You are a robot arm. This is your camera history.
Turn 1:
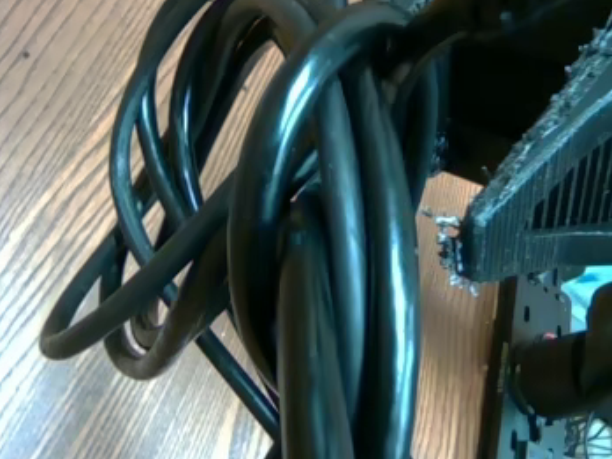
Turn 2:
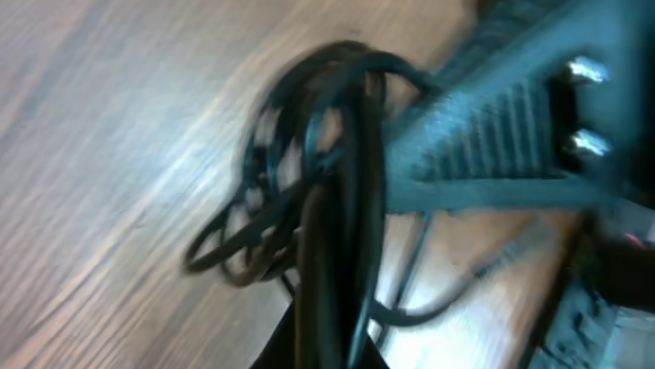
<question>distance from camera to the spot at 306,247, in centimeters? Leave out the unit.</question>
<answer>7.5</answer>
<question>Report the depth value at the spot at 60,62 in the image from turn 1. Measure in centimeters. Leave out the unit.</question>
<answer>40.5</answer>
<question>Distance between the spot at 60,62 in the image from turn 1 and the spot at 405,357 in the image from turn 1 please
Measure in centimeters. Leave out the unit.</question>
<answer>40.0</answer>
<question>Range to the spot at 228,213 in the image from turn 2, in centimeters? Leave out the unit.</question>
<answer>29.3</answer>
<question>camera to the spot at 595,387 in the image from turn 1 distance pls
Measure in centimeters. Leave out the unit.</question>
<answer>37.3</answer>
